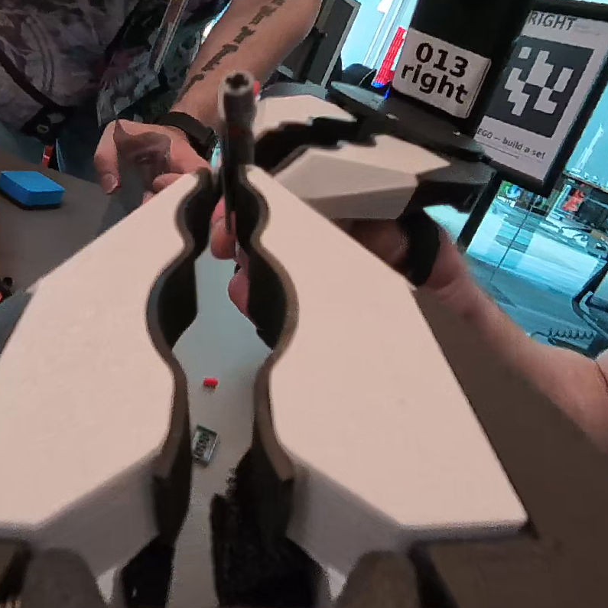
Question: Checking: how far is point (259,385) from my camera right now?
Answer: About 8.1 centimetres from the camera.

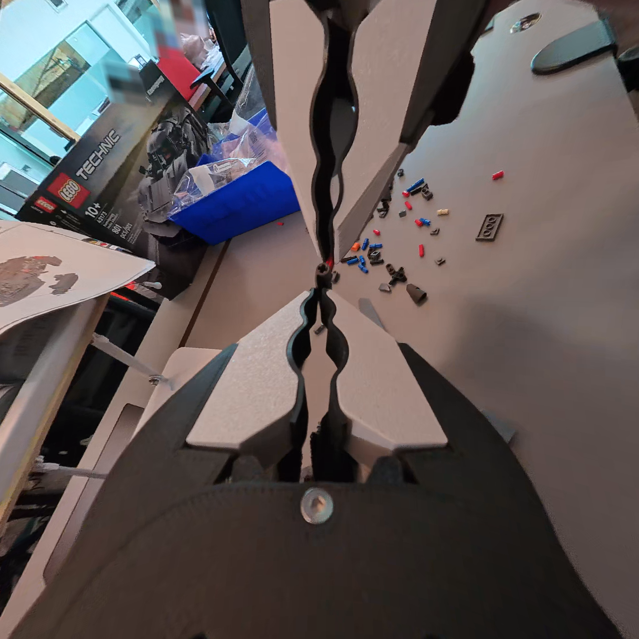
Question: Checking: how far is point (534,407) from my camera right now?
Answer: About 19.0 centimetres from the camera.

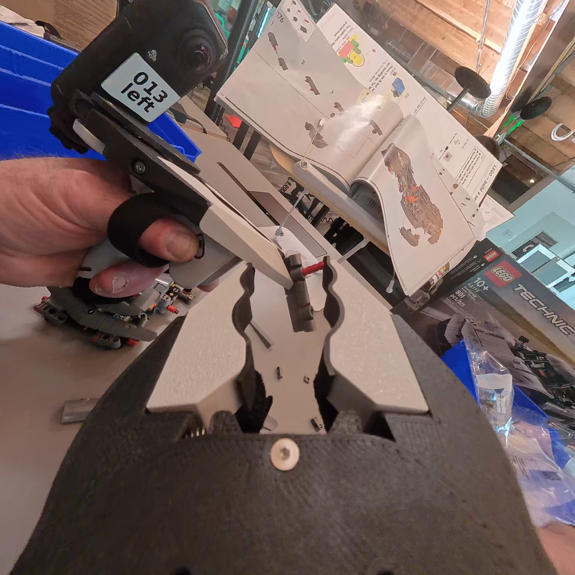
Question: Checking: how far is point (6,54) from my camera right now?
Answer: About 31.0 centimetres from the camera.

